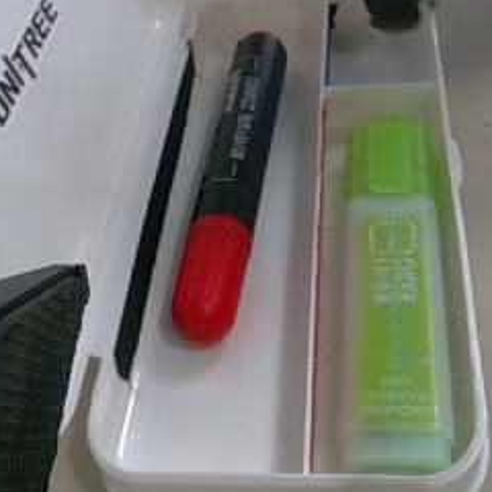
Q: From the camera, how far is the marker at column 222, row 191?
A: 0.219 meters.
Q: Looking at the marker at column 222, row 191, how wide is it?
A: 0.017 meters.
